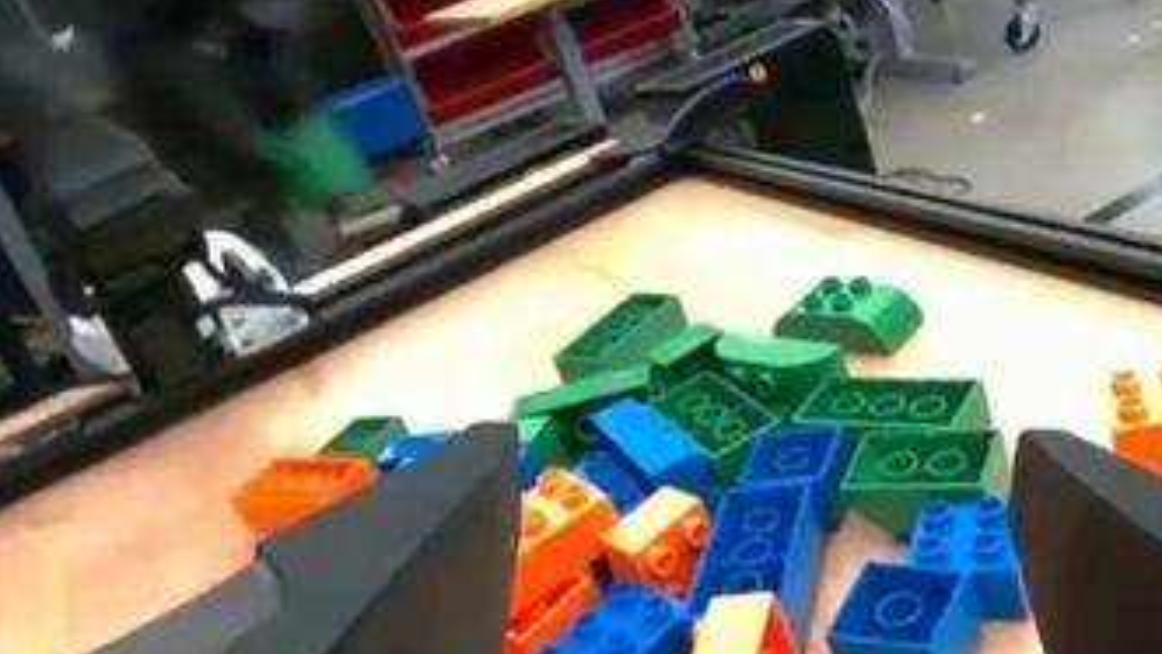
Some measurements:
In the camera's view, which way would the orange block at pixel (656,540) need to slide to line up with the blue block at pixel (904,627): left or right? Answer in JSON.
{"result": "right"}

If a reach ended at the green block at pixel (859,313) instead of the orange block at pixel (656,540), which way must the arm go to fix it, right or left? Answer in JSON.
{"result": "left"}

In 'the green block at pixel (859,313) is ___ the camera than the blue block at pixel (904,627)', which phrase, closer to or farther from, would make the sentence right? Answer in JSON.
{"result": "farther from"}

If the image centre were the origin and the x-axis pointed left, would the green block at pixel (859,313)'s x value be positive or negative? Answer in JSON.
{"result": "negative"}

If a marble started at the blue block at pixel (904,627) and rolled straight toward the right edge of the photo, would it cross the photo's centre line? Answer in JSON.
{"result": "no"}

